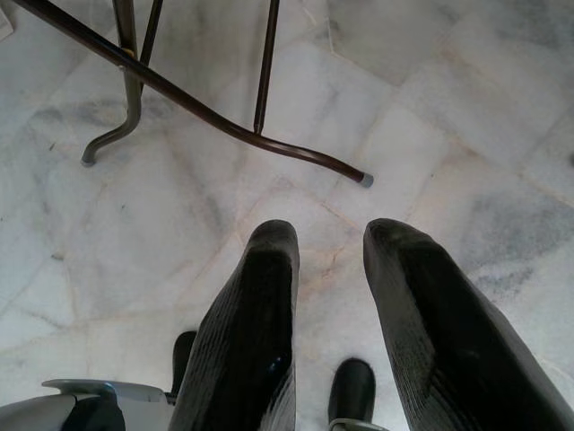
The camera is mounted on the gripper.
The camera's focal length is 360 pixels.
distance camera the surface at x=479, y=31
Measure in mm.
About 802 millimeters
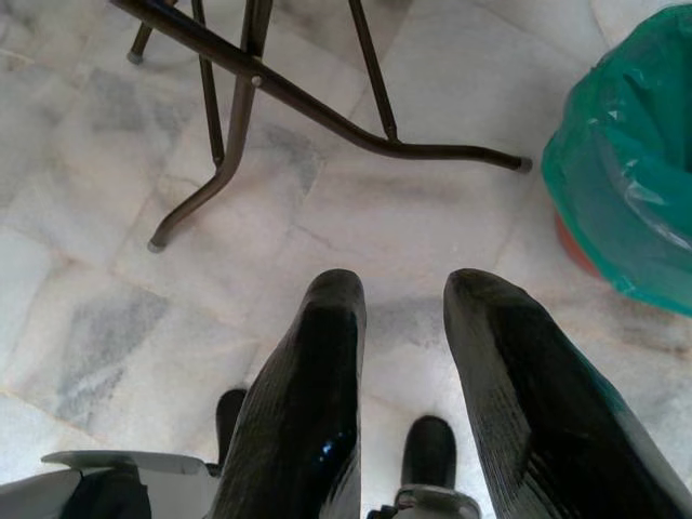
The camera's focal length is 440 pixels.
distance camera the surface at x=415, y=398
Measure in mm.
About 654 millimeters
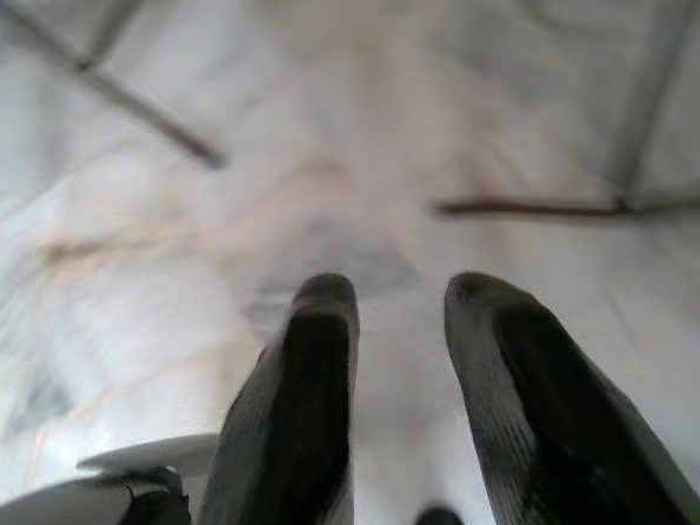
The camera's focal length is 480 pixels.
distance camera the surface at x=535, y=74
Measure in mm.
About 804 millimeters
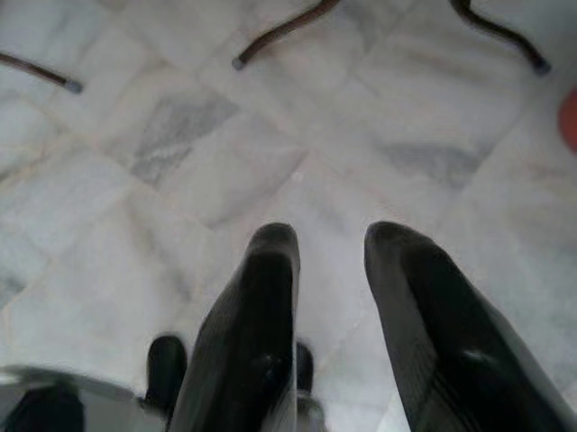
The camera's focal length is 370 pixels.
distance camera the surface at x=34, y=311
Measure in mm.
About 707 millimeters
